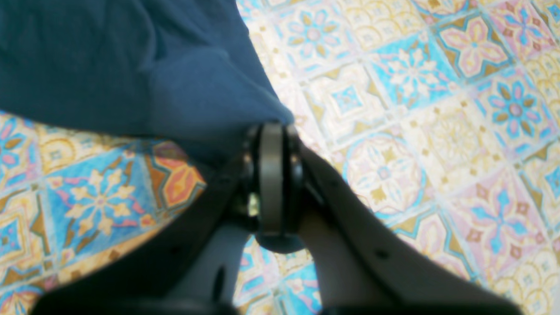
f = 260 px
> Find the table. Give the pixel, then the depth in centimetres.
(423,106), 29.1 centimeters
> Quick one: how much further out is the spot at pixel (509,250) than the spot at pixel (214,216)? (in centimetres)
18.8 centimeters
